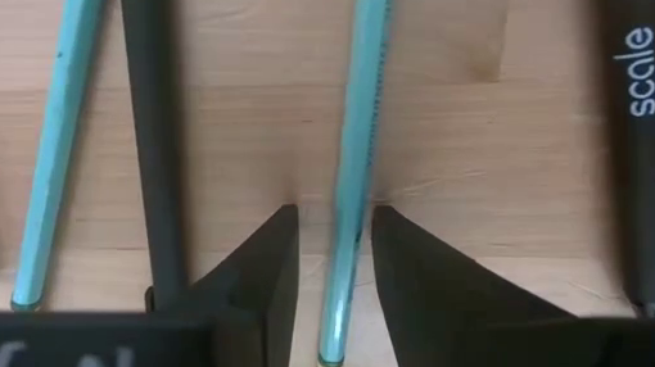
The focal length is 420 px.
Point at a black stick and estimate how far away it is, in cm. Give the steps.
Position in the image: (148, 100)
Opposite edges: (133, 116), (181, 111)
Size in the image = sqrt((181 - 133)^2 + (116 - 111)^2) = 48 px
Real size ≈ 1.0 cm
Depth = focal length * real size / size in the image = 420 * 1.0 / 48 = 8.8 cm
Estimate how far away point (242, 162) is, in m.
0.098
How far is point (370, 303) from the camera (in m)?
0.111
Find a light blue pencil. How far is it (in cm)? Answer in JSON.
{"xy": [356, 140], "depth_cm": 9.2}
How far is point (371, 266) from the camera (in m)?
0.106
